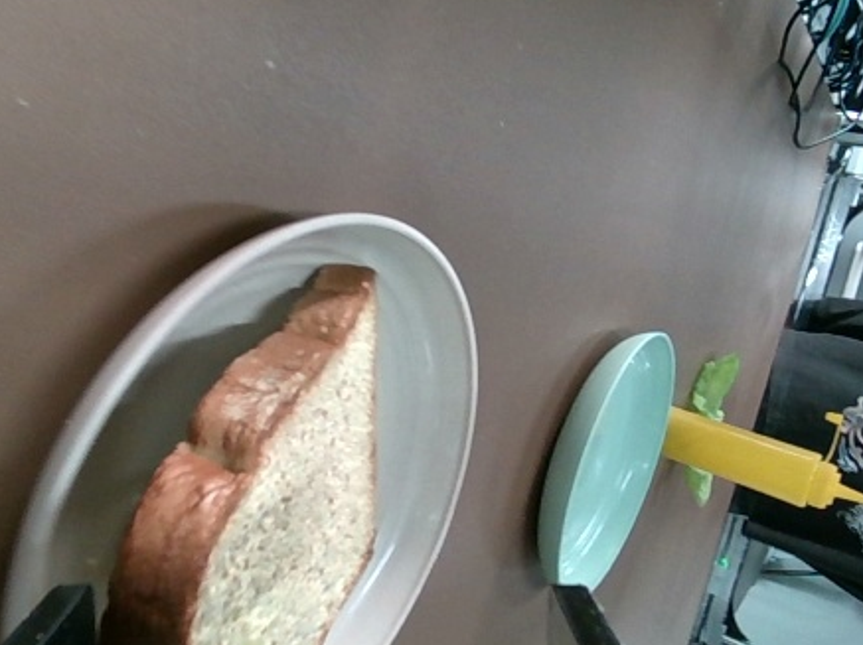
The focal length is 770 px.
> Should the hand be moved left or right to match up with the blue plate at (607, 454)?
right
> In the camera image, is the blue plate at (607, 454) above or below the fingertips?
above
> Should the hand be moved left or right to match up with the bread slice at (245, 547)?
left
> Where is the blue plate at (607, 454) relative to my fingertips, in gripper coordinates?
right 18.3 cm, down 8.1 cm, forward 40.0 cm
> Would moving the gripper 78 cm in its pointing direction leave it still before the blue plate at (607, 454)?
nope
